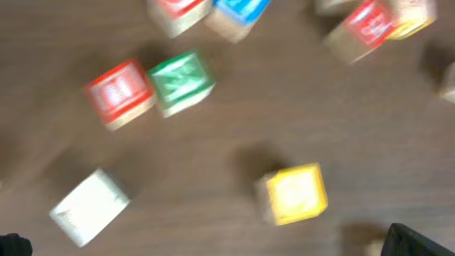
Q: With pixel columns counted from the left edge, is the red-and-white cube located at 121,94's column minus the centre column positive or negative?
A: Negative
Q: From the camera's view, which side of the gripper is the red-and-white cube located at 121,94 on, right or left?
A: Left
